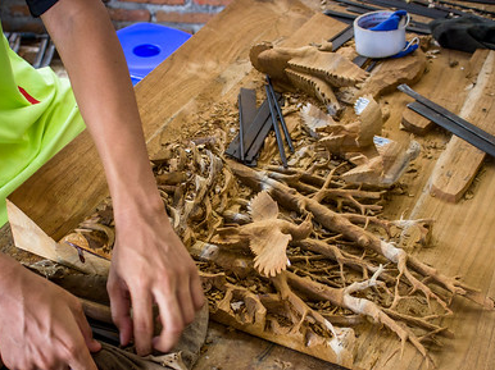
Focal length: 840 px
Tell me the distance from the viewpoint to the blue plastic object seen at (148, 46). Reply in plain English.
Answer:
Seen from the camera, the blue plastic object seen at (148, 46) lies at a depth of 210.1 centimeters.
Give the depth of the carved wooden root seen at (360, 238) relative to the camera. Reply in plain English.
Answer:
The scene depth at the carved wooden root seen at (360, 238) is 112.5 centimeters.
Tell me how far it is between the carved wooden sculpture seen at (303, 256) and the blue plastic object seen at (148, 46). Reply in plain English.
Answer:
The distance of the carved wooden sculpture seen at (303, 256) from the blue plastic object seen at (148, 46) is about 112.1 centimeters.
